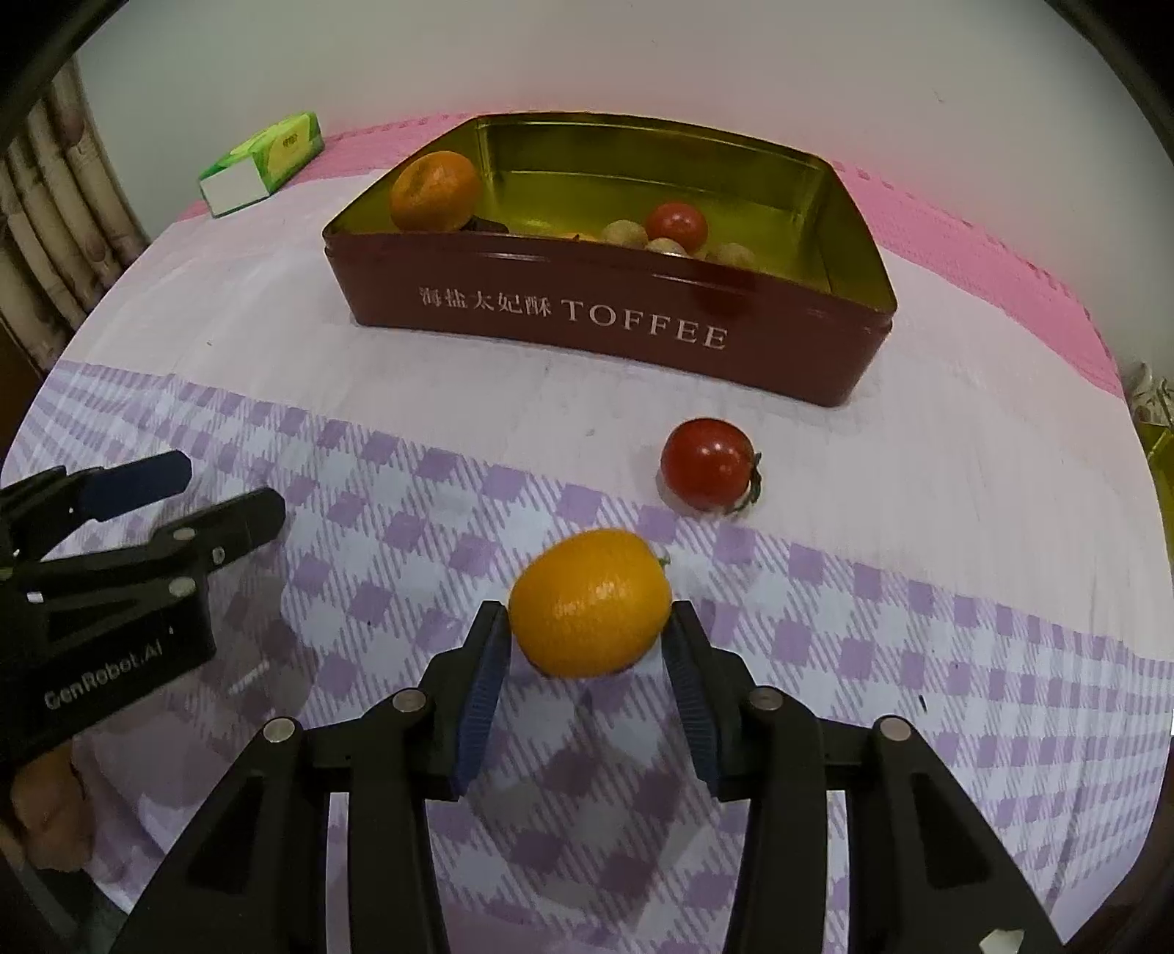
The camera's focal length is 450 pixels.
> The mandarin: which way does the cherry tomato at (x=706, y=463) have to move to get there, right or left?
left
> is the small oval orange fruit at (x=591, y=602) down or up from the mandarin in the photo? one word answer
down
> Relative to the photo, should the cherry tomato at (x=706, y=463) be pushed down or up so it arrives at the mandarin?
up
> Which way does the red toffee tin at (x=610, y=323) have to go in the picture to reach the small oval orange fruit at (x=591, y=602)? Up or down?
down
> Taking the red toffee tin at (x=610, y=323) as the reference, is the small oval orange fruit at (x=591, y=602) farther or closer from the camera's point of view?
closer
> Can you confirm whether the cherry tomato at (x=706, y=463) is wider than 40 mm? True or false?
false
